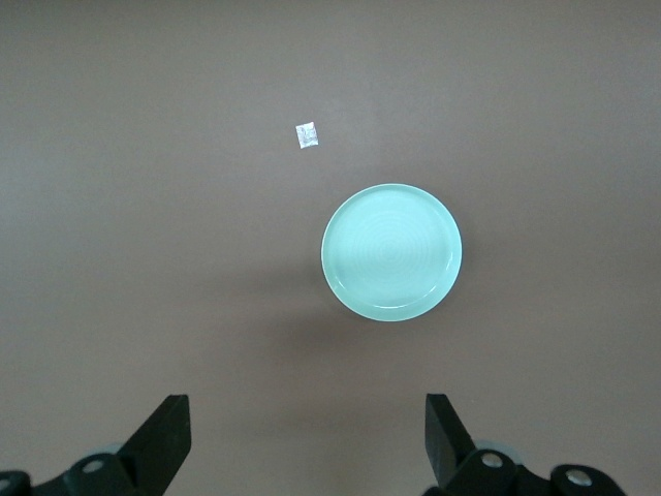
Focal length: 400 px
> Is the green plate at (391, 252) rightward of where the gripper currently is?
yes
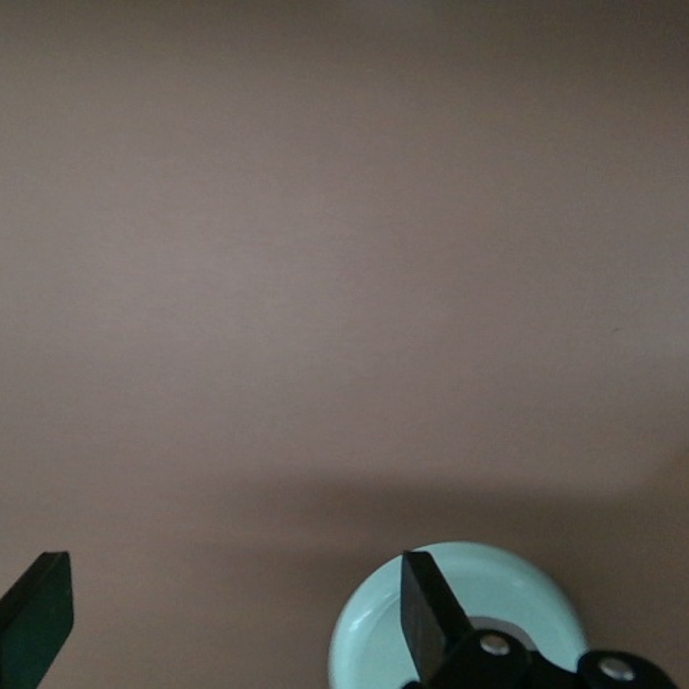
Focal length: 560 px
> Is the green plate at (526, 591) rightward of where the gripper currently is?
yes
